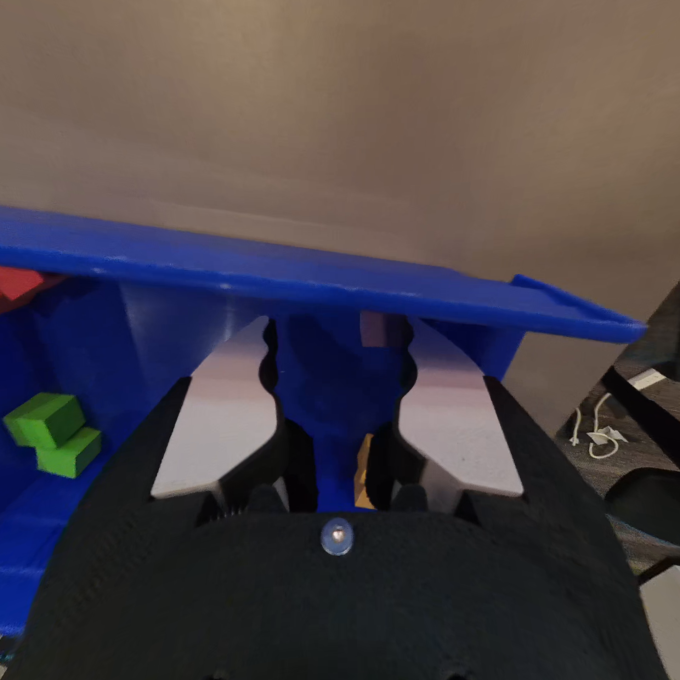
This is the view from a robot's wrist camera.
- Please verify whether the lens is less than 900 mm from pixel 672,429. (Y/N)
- Y
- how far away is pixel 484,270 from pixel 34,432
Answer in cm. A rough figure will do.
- 30 cm
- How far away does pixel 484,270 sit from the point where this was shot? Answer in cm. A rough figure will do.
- 16 cm
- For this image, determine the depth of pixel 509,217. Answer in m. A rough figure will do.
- 0.15 m
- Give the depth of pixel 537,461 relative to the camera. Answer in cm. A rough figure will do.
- 7 cm
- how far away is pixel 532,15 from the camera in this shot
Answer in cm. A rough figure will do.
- 11 cm
